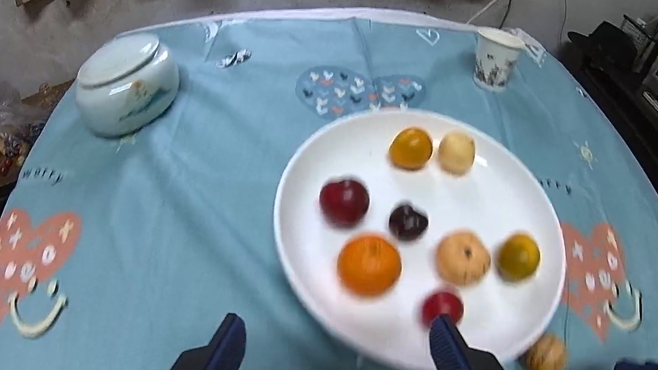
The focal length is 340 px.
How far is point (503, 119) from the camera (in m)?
0.394
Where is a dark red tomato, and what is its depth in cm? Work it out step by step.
Location: (343, 200)
Opposite edges: (319, 203), (369, 203)
Span in the image = 369 - 319 = 50 px
Actual span ≈ 3.8 cm
Depth = focal length * actual span / span in the image = 340 * 3.8 / 50 = 25.8 cm
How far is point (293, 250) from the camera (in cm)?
24.5
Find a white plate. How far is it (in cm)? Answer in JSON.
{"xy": [497, 200], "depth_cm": 30.9}
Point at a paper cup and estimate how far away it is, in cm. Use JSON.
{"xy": [500, 50], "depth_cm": 37.5}
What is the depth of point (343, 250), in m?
0.235
